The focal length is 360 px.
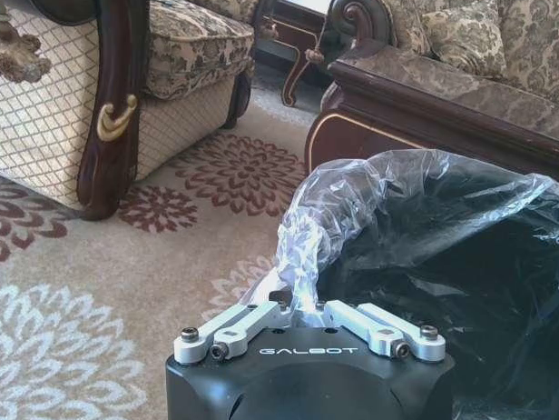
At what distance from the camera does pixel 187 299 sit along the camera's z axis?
769 mm

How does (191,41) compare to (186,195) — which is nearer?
(191,41)

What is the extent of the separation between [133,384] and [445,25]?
7.192ft

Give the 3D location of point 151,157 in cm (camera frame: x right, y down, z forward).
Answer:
(-36.4, -14.7, 101.0)

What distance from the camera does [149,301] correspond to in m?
0.740

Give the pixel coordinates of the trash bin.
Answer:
(439, 265)

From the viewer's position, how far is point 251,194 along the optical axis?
1.197m

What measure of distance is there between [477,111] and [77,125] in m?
0.785

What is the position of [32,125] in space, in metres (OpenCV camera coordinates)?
(-0.514, -0.174, 0.736)

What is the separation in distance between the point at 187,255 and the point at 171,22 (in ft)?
1.856

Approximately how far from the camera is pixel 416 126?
0.726 m

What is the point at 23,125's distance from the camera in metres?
0.740

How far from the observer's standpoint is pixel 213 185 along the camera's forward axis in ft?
3.834

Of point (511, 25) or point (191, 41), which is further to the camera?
point (511, 25)

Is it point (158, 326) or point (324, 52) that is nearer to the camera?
point (158, 326)

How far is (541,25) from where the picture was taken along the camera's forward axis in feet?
6.538

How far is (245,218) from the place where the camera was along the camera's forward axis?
1.071 m

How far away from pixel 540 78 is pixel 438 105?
1925 mm
